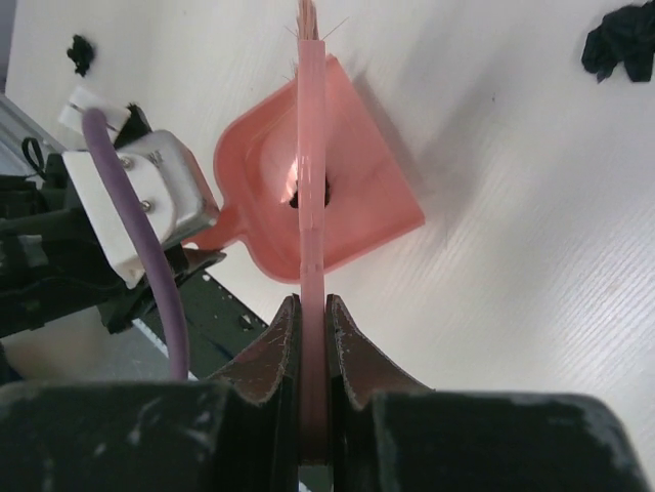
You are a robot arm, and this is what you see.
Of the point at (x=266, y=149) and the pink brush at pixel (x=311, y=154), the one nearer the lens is the pink brush at pixel (x=311, y=154).
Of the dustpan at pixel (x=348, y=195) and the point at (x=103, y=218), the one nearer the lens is the point at (x=103, y=218).
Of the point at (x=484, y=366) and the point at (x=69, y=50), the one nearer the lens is the point at (x=484, y=366).
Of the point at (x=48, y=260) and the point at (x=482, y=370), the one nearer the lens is the point at (x=48, y=260).
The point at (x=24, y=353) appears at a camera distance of 588 millimetres.
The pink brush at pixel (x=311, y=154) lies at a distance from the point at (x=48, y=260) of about 151 millimetres.
